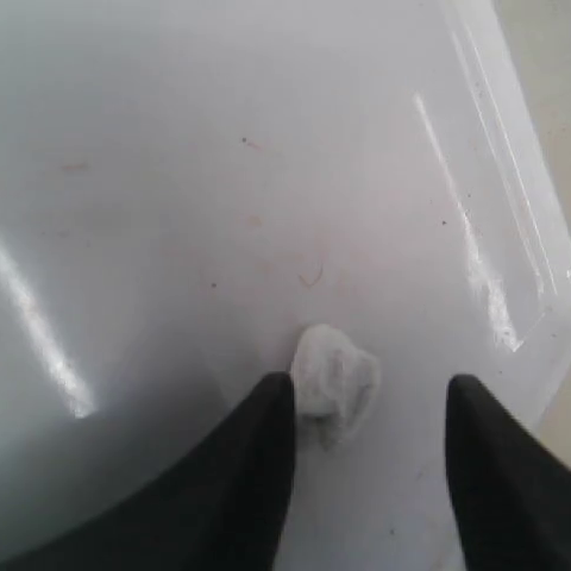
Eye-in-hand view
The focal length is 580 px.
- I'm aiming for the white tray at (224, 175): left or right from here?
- Left
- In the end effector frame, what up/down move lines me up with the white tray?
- 1.7 inches up
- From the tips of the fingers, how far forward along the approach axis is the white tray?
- 1.3 inches
